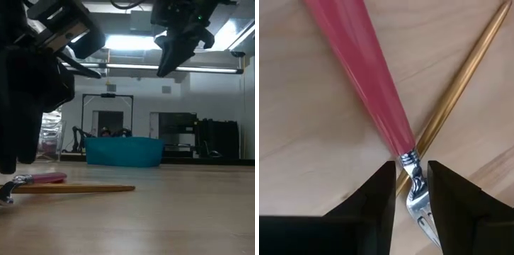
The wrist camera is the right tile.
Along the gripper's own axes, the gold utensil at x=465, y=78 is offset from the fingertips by 3 cm right, 4 cm up and 3 cm forward.
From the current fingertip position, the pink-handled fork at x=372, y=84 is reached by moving 2 cm left, 4 cm up and 0 cm back.
